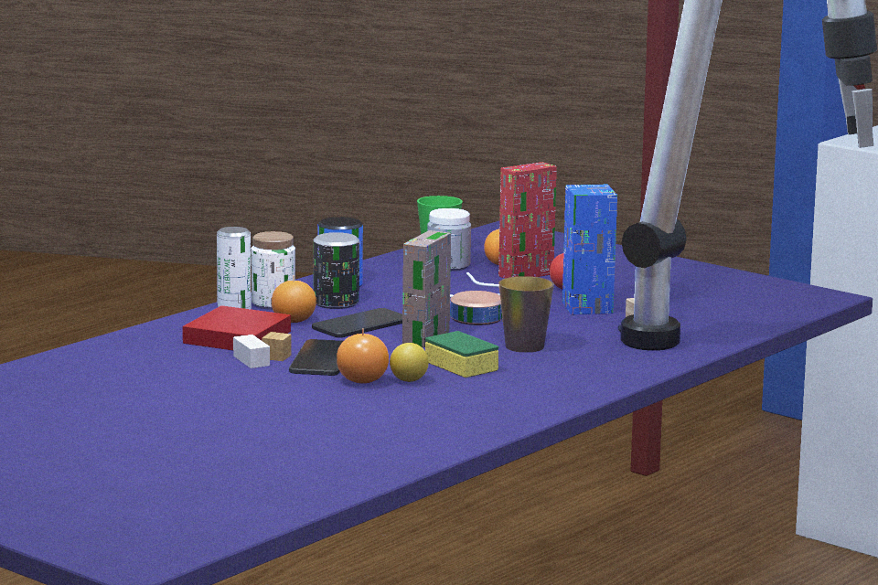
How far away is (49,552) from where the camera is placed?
2863mm

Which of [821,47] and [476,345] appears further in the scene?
[821,47]

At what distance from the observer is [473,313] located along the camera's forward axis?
3.79 metres

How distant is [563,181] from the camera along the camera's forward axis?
7.10 metres

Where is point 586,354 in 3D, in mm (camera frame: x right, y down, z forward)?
(224, 94, 3662)

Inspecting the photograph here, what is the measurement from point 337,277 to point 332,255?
0.121 ft

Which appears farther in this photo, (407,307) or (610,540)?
(610,540)

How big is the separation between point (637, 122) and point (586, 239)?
10.550ft

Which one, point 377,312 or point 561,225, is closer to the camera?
point 377,312

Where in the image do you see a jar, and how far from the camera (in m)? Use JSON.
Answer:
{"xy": [271, 265], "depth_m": 3.846}

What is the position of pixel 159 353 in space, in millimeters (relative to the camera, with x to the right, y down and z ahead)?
(-420, 92, 3636)

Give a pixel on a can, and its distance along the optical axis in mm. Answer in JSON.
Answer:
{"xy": [233, 267], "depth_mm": 3812}

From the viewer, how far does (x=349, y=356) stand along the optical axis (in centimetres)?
347.4

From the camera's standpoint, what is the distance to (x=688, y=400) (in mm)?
6208

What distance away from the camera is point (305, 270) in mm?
7359

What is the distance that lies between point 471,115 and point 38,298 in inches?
54.08

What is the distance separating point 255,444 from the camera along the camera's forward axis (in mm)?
3244

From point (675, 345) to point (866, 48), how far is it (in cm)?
58.4

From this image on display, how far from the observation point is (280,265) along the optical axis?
3.85 m
